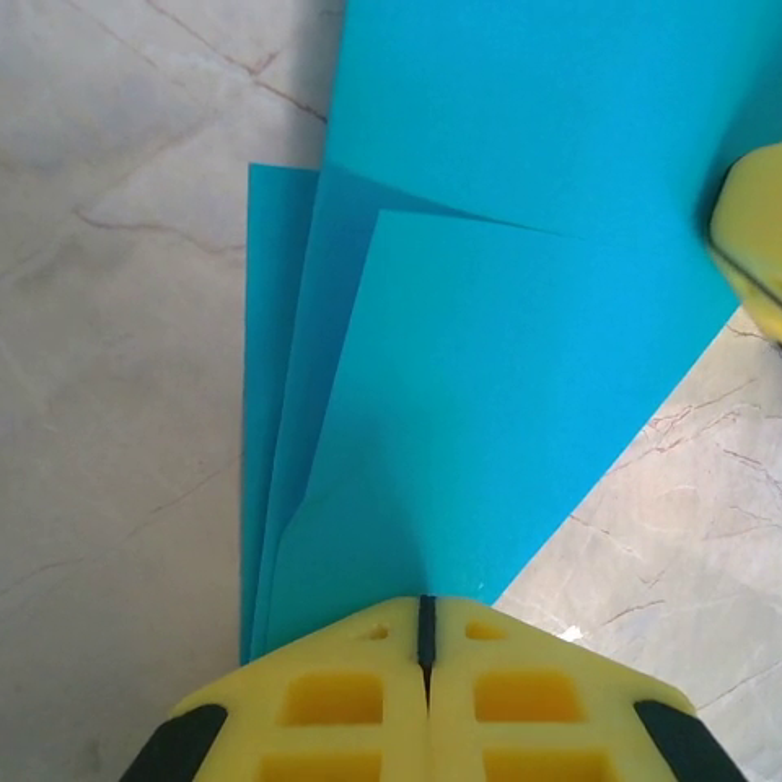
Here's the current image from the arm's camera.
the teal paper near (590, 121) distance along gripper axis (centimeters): 3
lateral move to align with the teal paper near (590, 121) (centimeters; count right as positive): 2
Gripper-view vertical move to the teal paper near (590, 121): up
